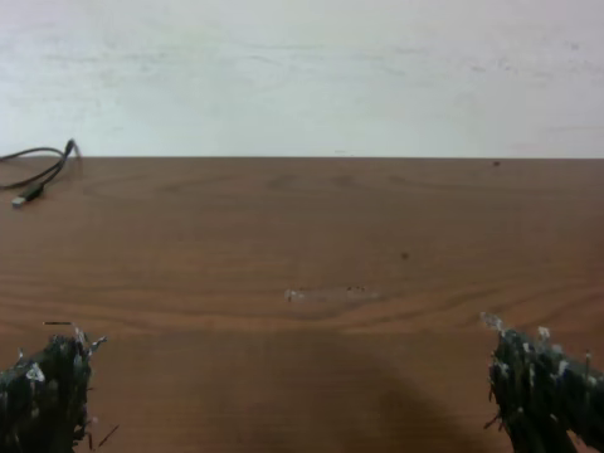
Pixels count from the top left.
does point (303, 306) sit further than 0.2 m away from the lens
yes

Check: point (559, 178) nearer than 1.2 m to camera?
yes

Checking: how far is point (268, 92) from my camera right now? (in metres) Answer in a sentence.
Measured from the camera, point (268, 92) is 0.566 m away.

Need depth of point (341, 44) from the camera. (in metres) Answer in a sentence.
The photo places point (341, 44) at a depth of 0.540 m.

Range to point (428, 381)? (in metres) Answer in a sentence.
Point (428, 381) lies at roughly 0.290 m from the camera.

